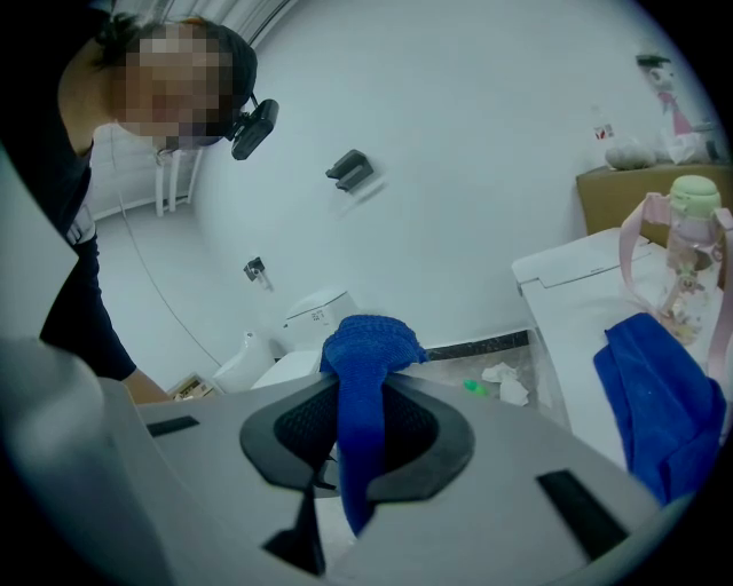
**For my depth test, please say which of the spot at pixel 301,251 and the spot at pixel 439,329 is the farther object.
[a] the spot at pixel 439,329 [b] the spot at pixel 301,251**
b

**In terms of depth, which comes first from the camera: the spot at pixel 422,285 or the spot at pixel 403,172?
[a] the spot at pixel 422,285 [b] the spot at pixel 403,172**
b

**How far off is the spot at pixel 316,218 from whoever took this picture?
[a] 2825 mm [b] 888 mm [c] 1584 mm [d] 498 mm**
b

